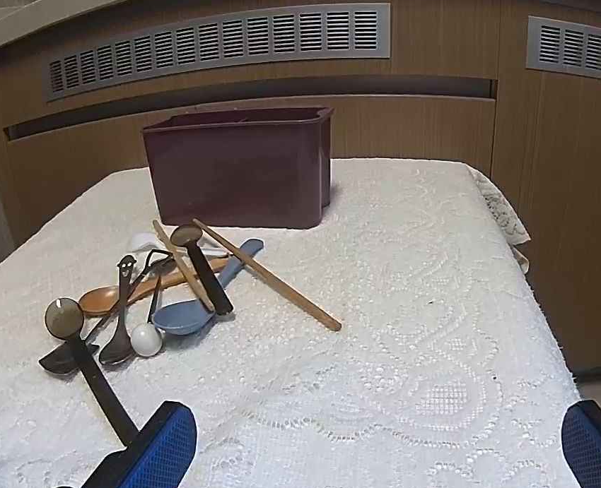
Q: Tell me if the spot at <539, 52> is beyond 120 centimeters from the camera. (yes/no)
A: No.
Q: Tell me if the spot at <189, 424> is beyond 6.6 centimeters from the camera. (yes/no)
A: Yes.
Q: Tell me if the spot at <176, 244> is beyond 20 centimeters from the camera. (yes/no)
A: Yes.
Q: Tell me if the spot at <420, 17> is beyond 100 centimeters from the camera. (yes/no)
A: No.
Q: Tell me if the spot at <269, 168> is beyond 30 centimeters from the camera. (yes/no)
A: Yes.
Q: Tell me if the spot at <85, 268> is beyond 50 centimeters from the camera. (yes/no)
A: No.
